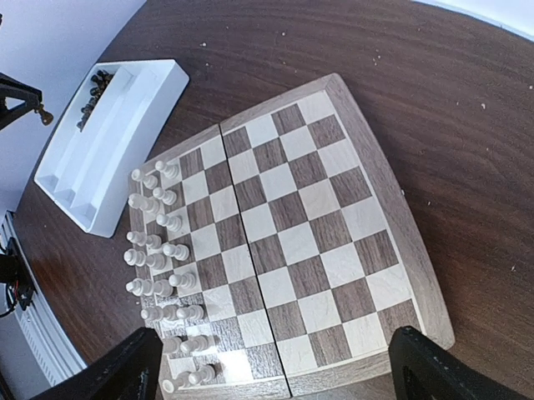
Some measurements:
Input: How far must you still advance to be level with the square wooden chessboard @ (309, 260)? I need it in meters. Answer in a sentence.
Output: I'd say 0.130 m.
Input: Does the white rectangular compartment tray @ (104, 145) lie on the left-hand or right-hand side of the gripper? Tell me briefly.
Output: Left.
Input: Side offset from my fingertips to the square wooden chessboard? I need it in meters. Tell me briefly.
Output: Approximately 0.030 m right.
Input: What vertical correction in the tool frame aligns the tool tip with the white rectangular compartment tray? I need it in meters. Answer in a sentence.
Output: It's 0.009 m up.
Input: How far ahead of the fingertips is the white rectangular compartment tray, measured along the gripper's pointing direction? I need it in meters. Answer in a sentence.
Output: I'd say 0.322 m.
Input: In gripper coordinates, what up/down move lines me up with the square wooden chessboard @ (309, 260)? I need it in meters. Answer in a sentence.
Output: You'd move 0.054 m down.
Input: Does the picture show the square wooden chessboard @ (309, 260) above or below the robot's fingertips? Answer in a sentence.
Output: In the picture, the square wooden chessboard @ (309, 260) is above the robot's fingertips.
